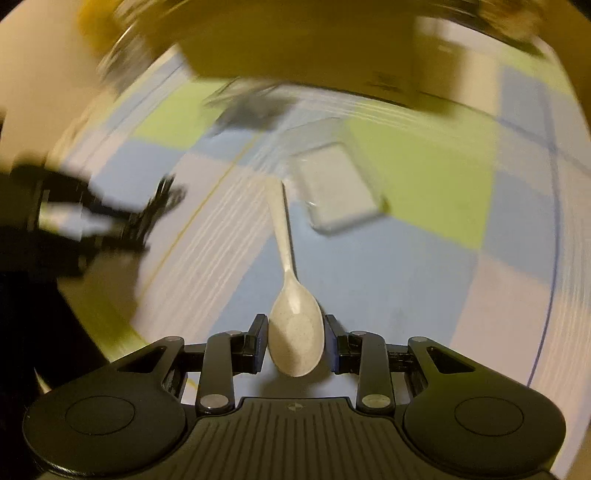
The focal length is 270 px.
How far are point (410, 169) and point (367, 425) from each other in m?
0.210

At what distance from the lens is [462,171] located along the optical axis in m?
0.199

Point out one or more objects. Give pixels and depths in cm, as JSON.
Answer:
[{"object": "speckled white spoon", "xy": [291, 332], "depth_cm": 14.0}, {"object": "checked tablecloth", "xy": [387, 288], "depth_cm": 17.9}]

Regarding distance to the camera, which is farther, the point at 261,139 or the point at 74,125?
the point at 74,125

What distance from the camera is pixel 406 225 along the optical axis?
0.633 ft

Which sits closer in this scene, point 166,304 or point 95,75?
point 166,304

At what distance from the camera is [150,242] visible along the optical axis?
23.6 cm

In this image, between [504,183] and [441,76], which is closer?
[504,183]

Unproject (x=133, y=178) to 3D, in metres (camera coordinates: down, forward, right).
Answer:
(-0.092, 0.282, -0.191)

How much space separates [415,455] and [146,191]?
0.312 metres

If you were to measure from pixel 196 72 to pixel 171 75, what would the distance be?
3.09 inches

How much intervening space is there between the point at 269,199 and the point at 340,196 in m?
0.057

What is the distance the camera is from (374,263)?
0.187 meters

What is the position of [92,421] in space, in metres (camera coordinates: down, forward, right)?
(0.036, 0.040, -0.044)

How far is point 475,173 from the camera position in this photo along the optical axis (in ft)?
0.642

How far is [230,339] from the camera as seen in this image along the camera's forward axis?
93 mm

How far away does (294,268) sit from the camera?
0.650 ft

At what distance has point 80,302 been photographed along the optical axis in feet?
0.751
